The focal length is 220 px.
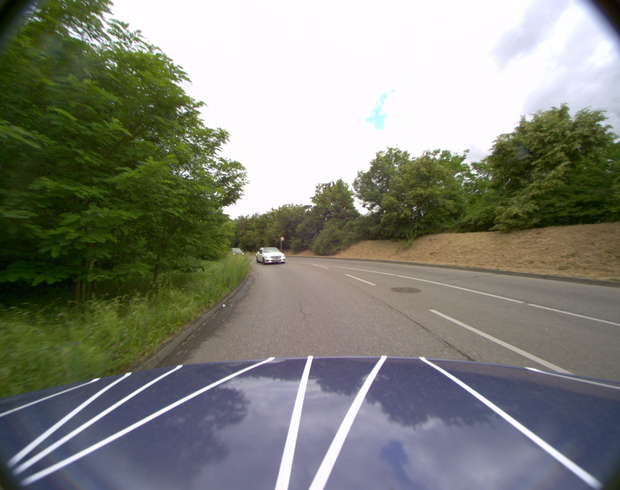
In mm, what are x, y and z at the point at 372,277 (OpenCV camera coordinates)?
(2787, 1351, 9947)

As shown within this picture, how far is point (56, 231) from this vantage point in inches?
148

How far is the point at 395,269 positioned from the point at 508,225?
6.54 metres

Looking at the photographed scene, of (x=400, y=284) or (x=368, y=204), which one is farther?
(x=368, y=204)

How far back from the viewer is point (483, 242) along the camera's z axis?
493 inches

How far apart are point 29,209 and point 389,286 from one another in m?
8.47

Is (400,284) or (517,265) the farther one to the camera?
(517,265)

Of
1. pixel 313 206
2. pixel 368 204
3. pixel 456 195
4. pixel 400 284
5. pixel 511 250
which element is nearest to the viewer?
pixel 400 284

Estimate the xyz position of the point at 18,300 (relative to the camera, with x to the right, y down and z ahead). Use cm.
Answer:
(-673, 122, 501)

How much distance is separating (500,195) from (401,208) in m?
6.14

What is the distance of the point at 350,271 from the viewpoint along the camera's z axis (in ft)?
39.1

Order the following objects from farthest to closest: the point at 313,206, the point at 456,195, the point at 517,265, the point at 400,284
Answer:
the point at 313,206, the point at 456,195, the point at 517,265, the point at 400,284

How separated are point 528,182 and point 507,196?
1438 millimetres

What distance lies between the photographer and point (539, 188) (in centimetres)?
1167

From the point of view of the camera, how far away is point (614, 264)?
7491mm

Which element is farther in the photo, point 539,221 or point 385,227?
point 385,227

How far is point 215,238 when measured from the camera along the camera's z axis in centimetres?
1436

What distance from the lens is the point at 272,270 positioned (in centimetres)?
1472

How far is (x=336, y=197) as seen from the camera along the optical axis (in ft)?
92.8

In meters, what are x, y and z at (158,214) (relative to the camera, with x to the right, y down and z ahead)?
(-3.00, -0.65, 4.27)

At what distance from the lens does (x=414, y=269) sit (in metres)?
11.7

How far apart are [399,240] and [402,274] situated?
732 cm

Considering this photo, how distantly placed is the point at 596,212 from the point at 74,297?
71.4 feet
